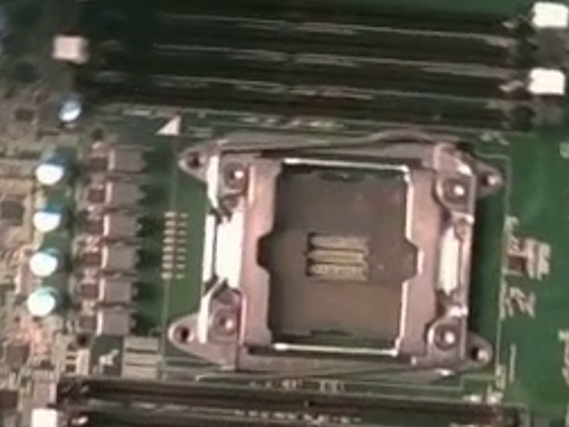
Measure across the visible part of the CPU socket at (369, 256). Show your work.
Physical size ≈ 8.4 cm
Opposite edges: (205, 253), (472, 259)
Size in pixels = sqrt((472 - 205)^2 + (259 - 253)^2) = 267 px
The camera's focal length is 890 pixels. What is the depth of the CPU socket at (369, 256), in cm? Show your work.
Depth = focal length * physical size / size in pixels = 890 * 8.4 / 267 = 28.0 cm
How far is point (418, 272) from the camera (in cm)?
28.2
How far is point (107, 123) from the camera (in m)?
0.289
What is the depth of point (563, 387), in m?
0.286
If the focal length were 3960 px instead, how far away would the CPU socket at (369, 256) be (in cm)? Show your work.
Depth = focal length * physical size / size in pixels = 3960 * 8.4 / 267 = 124.6 cm
